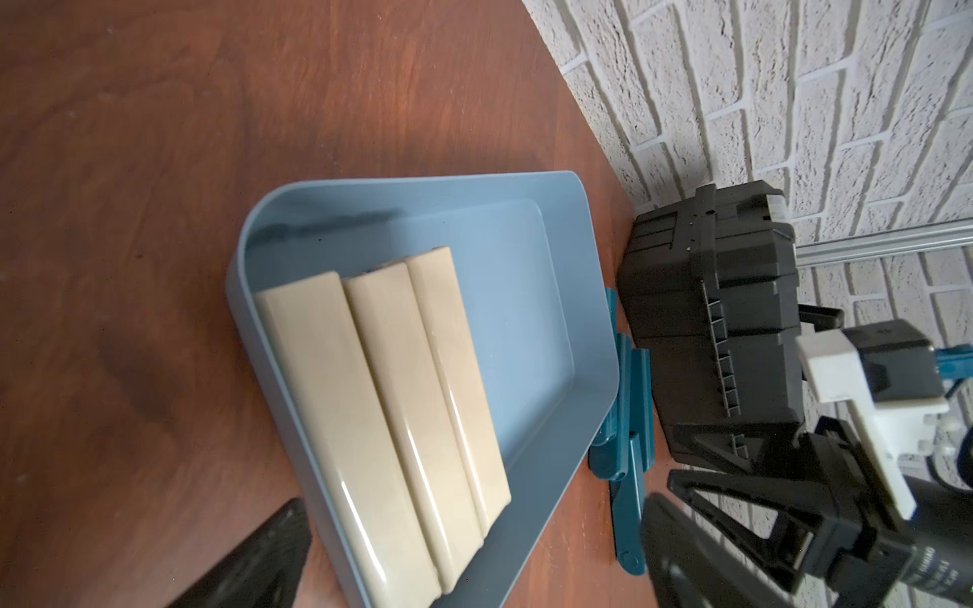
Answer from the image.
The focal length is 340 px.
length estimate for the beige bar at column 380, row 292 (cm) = 12.7
